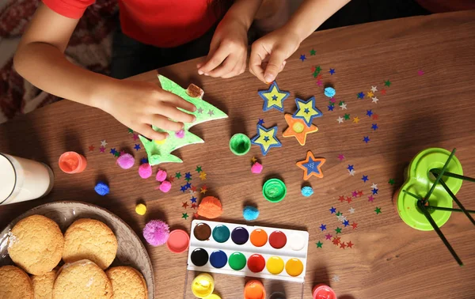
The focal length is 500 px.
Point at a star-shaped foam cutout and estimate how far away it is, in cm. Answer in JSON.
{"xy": [298, 129], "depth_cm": 71.5}
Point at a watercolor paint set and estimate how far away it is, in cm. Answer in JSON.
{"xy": [248, 250], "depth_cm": 70.7}
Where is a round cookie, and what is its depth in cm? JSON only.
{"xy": [36, 244], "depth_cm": 66.9}
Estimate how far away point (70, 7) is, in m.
0.69
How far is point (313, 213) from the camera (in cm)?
70.5
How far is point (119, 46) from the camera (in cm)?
91.1
